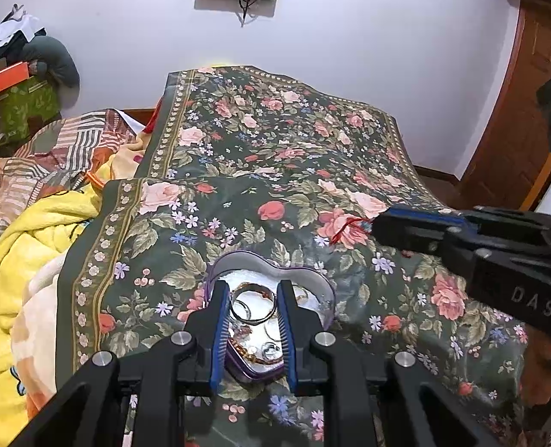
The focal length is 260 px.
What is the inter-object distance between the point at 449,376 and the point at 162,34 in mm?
1628

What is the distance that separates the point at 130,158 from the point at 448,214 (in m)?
0.518

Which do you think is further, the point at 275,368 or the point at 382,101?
the point at 382,101

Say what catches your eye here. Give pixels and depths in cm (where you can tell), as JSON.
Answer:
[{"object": "floral bedspread", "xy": [297, 153], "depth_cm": 49.6}, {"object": "heart-shaped tin", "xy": [323, 290], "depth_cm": 21.5}, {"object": "gold chain", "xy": [248, 356]}]

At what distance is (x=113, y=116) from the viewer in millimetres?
748

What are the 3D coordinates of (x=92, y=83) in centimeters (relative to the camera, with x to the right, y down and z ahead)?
(-105.5, -83.4, 109.9)

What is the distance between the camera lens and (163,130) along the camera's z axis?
489 mm

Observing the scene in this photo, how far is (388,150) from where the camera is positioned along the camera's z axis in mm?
752

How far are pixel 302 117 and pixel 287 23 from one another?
907 millimetres

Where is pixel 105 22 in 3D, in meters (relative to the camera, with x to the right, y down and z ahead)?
(-0.887, -1.099, 0.878)

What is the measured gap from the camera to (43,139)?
2.121ft

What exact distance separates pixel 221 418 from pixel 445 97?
86.30 inches

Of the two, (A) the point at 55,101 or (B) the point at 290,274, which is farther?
(A) the point at 55,101

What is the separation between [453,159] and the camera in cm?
193.9

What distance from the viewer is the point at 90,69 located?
103.6 cm

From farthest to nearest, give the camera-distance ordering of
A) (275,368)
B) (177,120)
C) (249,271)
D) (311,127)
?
1. (311,127)
2. (177,120)
3. (249,271)
4. (275,368)

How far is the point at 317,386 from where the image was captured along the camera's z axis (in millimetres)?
69

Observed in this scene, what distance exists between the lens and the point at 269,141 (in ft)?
1.875
